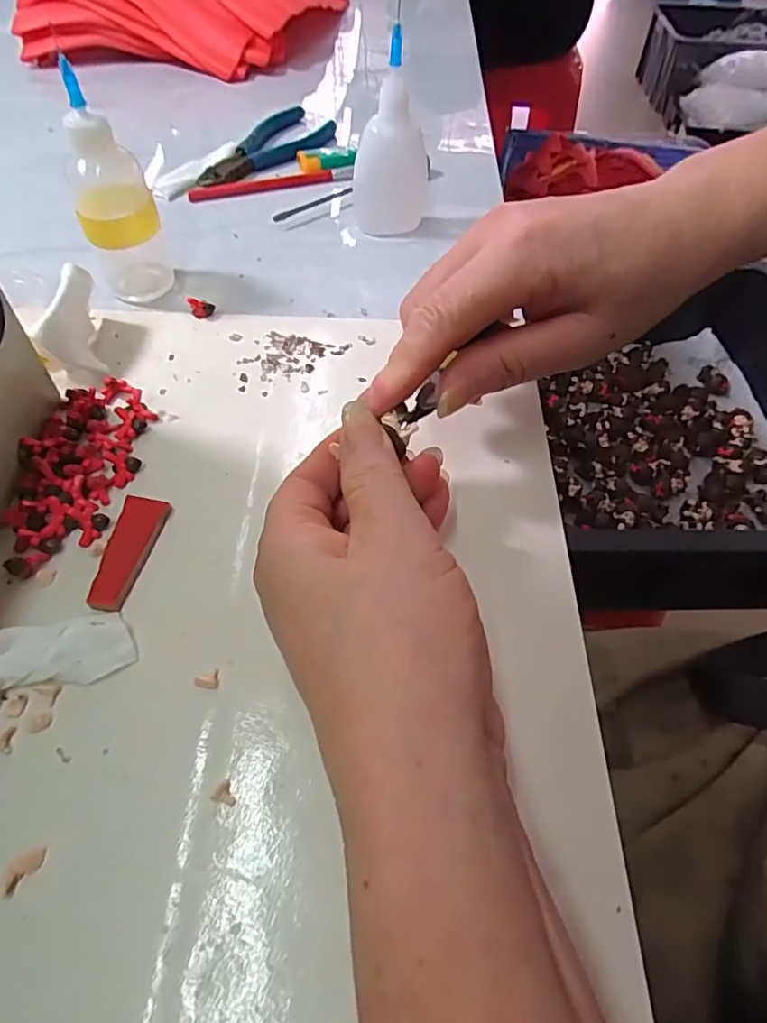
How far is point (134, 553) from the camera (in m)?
0.229
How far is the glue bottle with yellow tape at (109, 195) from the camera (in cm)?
29.9
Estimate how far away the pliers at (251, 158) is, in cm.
41.6
